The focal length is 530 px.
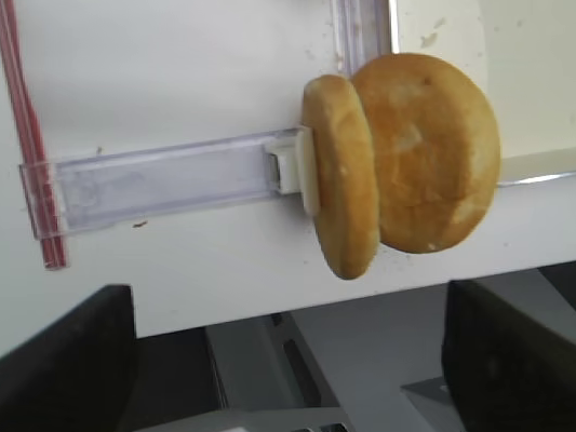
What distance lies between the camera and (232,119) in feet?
0.912

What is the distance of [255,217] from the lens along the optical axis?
0.292m

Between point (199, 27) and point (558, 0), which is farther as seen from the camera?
point (558, 0)

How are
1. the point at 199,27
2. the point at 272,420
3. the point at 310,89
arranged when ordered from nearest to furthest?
the point at 310,89 < the point at 199,27 < the point at 272,420

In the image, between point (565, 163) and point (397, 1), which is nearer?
point (397, 1)

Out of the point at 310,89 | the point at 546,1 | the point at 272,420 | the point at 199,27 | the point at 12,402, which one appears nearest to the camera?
the point at 12,402

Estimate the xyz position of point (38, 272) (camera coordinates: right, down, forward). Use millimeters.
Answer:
(-130, 30, 280)

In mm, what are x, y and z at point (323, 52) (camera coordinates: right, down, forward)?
(19, -87, 279)

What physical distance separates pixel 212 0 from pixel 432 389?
418mm

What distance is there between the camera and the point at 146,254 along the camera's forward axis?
28.7cm

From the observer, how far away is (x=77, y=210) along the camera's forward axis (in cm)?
27.6

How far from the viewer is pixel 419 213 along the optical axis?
23.7cm

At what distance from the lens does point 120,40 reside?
10.29 inches

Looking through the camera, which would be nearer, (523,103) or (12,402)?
(12,402)

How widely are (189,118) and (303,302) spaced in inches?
4.82

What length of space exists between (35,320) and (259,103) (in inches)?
6.53

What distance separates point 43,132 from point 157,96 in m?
0.059

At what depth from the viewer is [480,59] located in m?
0.291

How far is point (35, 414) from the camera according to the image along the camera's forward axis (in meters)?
0.077

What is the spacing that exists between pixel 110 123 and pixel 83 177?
0.031 meters

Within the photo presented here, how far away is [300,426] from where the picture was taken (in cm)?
38.1

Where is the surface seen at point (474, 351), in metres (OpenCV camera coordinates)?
(0.036, 0.026, 0.104)

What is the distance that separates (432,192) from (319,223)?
56mm
